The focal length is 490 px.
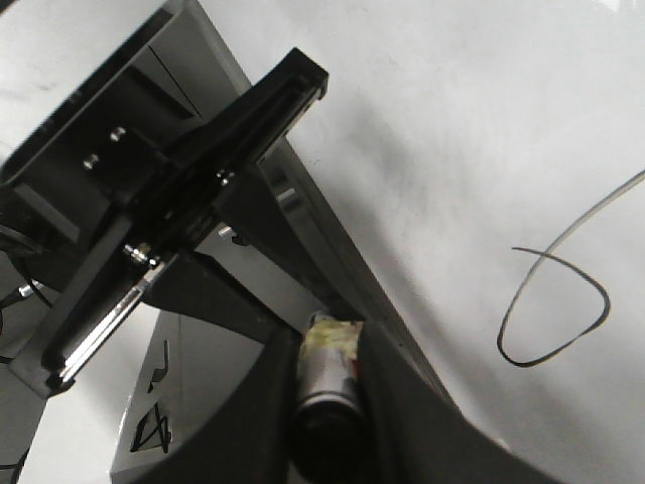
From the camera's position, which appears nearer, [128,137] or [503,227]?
[128,137]

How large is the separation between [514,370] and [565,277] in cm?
5.5

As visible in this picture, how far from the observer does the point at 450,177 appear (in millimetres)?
262

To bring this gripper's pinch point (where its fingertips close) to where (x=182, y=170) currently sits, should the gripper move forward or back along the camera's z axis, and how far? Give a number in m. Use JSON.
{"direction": "forward", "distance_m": 0.049}

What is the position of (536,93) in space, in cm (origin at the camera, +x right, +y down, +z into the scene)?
(9.2, -6.0, 21.8)

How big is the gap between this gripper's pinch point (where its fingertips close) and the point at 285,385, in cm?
3.0

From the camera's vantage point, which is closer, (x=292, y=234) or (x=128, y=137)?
(x=128, y=137)

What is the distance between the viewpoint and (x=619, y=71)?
18.9 centimetres

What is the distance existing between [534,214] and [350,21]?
0.593 feet

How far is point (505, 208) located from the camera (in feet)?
0.772

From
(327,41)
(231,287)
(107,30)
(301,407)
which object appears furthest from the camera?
(327,41)

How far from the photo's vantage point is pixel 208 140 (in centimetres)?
17.2

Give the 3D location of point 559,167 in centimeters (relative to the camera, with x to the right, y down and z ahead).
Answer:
(9.9, -2.7, 21.1)

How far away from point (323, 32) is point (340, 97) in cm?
5.0

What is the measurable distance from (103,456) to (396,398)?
0.549 m

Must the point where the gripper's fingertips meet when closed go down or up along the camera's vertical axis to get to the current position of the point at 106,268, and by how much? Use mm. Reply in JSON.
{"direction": "up", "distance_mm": 19}

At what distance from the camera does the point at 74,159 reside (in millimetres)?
162

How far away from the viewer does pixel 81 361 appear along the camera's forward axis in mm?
166

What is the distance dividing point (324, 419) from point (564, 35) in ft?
0.631

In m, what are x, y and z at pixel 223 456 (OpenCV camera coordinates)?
(-0.014, 0.030, 0.066)

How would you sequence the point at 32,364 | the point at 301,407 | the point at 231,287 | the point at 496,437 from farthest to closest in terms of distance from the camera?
1. the point at 496,437
2. the point at 231,287
3. the point at 32,364
4. the point at 301,407

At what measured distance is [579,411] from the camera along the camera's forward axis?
0.213m

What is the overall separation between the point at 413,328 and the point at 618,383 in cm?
11.7

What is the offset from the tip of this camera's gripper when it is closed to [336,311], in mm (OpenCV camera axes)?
(3, -2, 65)

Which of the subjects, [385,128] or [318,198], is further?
[318,198]

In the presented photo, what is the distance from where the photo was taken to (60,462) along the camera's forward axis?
1.751ft

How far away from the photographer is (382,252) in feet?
1.031
